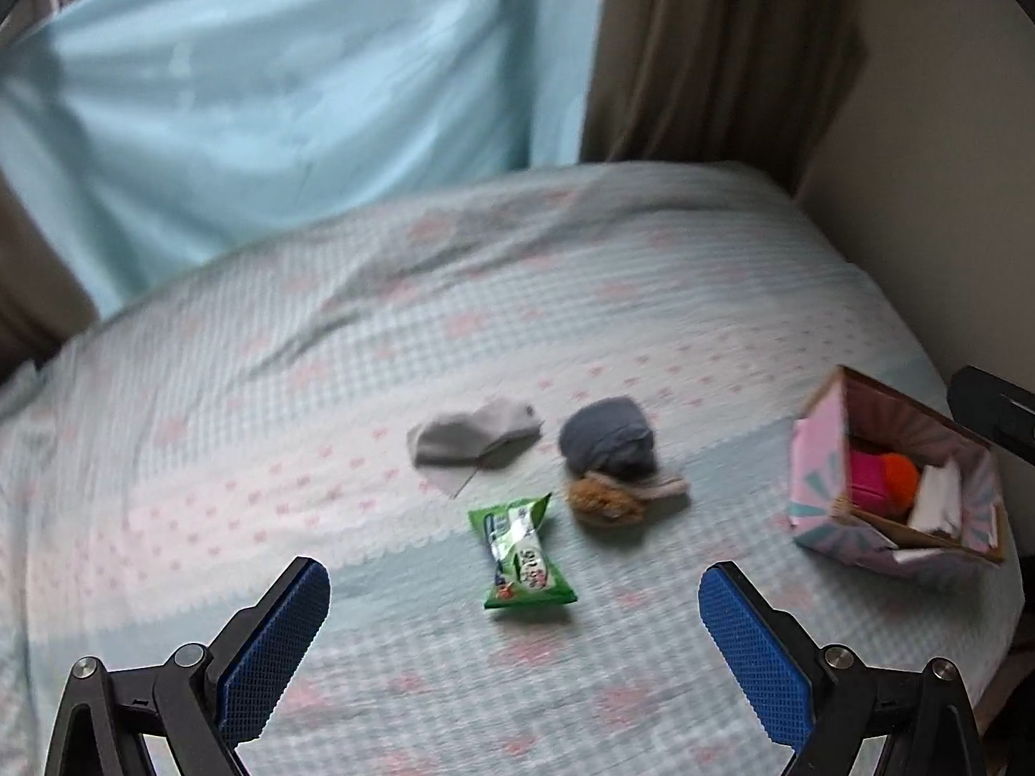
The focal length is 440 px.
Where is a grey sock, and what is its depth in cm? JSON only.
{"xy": [473, 438], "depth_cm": 41.6}
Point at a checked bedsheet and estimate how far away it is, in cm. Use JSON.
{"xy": [374, 323], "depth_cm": 51.9}
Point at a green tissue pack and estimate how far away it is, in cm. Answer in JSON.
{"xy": [521, 558], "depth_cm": 34.5}
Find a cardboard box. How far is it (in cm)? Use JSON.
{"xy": [820, 459], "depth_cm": 38.0}
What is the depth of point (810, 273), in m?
0.598
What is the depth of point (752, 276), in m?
0.580
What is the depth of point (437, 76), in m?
0.634
